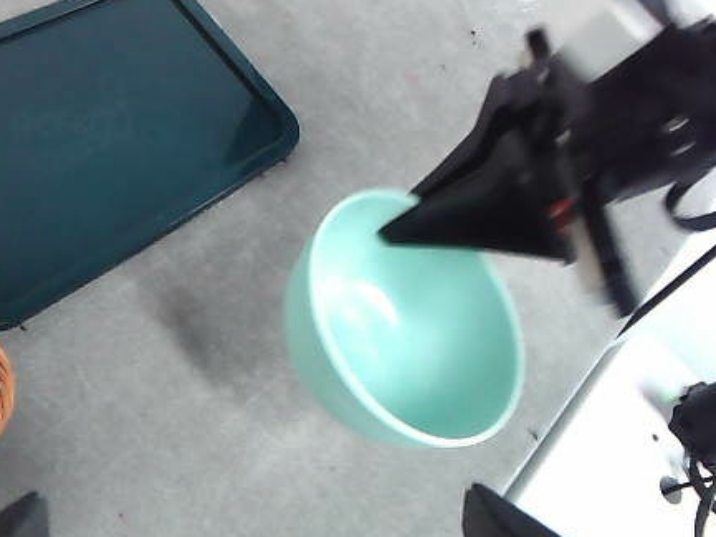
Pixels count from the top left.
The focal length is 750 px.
1. To aim at the dark tray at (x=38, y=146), where should the TCP go, across and up or down?
(A) 13.0 centimeters to the right and 1.8 centimeters up (B) 13.0 centimeters to the left and 1.8 centimeters up
(B)
2. How far am I from the pale green bowl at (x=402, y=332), measured at the fingertips?
(A) 30.6 centimeters (B) 64.0 centimeters
(A)
3. How far off is the dark tray from whoever took this picture?
(A) 9.9 centimeters (B) 20.9 centimeters (C) 44.1 centimeters
(C)
